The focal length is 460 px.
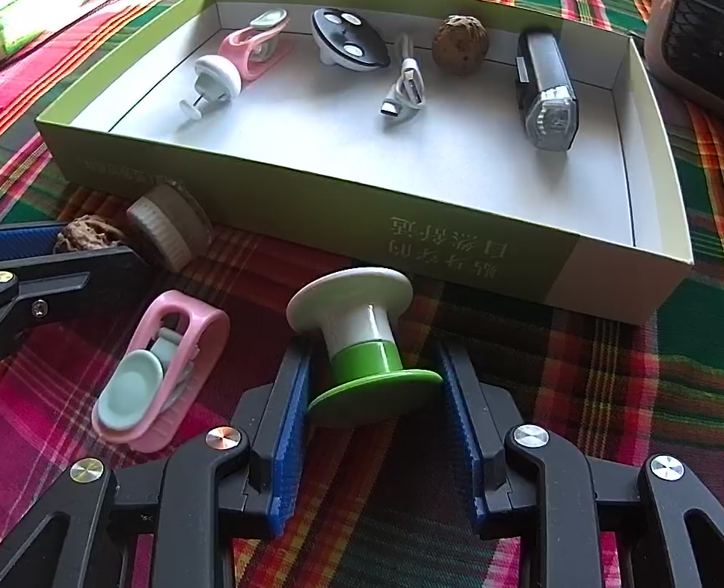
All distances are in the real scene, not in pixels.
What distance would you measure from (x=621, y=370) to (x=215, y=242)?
0.140m

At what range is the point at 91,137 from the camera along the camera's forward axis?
0.137 meters

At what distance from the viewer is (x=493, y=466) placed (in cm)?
7.5

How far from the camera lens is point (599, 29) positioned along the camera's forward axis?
17.4cm

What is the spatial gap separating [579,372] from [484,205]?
0.226 ft

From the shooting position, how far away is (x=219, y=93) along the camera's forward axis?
0.185m

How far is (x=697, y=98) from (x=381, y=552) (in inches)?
10.45

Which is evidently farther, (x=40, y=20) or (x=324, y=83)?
(x=40, y=20)

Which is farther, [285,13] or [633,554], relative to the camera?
[285,13]

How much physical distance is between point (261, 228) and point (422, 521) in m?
0.102

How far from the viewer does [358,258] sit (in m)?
0.147

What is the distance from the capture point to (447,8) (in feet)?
0.634

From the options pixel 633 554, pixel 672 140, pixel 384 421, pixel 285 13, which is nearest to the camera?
pixel 633 554

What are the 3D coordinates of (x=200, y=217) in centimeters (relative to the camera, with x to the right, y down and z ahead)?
(-5.1, -2.3, 13.8)

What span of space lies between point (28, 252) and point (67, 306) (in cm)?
4.2

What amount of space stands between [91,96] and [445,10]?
0.577 feet

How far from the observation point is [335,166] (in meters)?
0.171

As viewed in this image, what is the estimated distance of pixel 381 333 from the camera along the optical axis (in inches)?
4.34

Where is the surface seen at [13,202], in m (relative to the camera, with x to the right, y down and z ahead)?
(-0.167, -0.038, 0.171)

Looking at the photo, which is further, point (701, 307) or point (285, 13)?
point (285, 13)

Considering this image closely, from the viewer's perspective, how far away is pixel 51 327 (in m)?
0.137

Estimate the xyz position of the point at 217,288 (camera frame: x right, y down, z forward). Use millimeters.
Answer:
(-47, -1, 145)

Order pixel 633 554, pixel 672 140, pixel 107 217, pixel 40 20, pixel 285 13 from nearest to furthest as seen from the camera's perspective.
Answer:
pixel 633 554 < pixel 107 217 < pixel 672 140 < pixel 285 13 < pixel 40 20
